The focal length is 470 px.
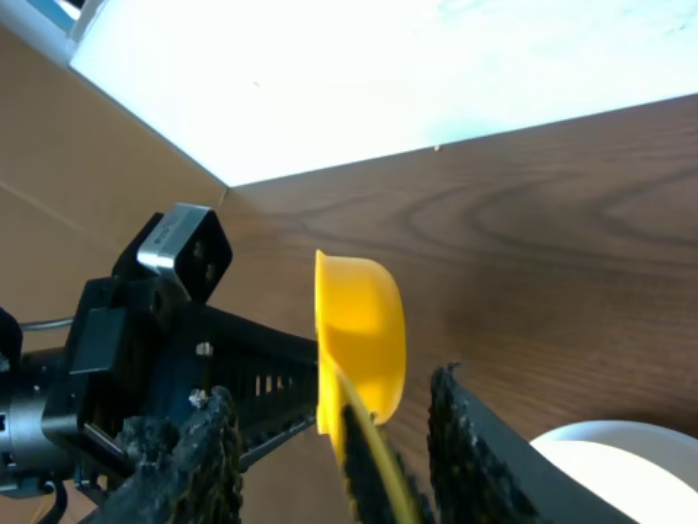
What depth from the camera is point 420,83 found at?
477 mm

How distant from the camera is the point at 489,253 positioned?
42.3cm

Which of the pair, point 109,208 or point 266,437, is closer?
point 266,437

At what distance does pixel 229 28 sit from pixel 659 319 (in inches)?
19.62

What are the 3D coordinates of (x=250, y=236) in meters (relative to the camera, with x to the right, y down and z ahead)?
(-0.160, -0.041, 0.758)

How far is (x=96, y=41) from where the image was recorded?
66.6 centimetres

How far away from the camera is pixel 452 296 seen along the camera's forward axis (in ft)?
1.39

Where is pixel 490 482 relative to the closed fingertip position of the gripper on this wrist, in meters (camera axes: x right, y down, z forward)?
(0.026, -0.005, -0.030)

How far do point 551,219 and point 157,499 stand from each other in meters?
0.39

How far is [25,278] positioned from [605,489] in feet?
2.70

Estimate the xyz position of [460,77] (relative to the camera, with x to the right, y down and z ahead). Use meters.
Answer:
(0.104, -0.173, 0.450)

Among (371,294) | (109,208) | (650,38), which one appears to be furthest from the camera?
(109,208)

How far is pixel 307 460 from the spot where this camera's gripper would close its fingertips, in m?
0.37

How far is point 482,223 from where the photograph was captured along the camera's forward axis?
447 mm

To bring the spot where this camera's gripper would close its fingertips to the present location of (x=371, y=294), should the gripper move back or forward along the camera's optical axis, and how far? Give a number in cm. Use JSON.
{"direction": "forward", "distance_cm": 6.3}

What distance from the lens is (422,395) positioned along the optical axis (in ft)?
1.28

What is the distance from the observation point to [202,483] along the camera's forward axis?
0.08m

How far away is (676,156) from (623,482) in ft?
0.84

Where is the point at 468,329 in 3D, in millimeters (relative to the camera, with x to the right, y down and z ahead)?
(98, 55, 394)

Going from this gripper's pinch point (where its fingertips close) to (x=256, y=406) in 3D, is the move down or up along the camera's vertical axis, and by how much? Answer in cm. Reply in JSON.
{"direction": "down", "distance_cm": 2.1}

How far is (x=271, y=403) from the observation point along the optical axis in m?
0.18

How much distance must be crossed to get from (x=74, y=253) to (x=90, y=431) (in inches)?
28.89

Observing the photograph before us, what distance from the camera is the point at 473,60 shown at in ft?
1.40

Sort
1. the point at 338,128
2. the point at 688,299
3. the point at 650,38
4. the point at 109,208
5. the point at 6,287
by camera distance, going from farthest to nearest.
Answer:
the point at 109,208 > the point at 6,287 > the point at 338,128 > the point at 650,38 > the point at 688,299

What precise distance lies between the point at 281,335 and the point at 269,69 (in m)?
0.45

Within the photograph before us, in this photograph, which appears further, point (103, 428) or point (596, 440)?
point (596, 440)

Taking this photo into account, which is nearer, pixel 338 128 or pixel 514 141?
pixel 514 141
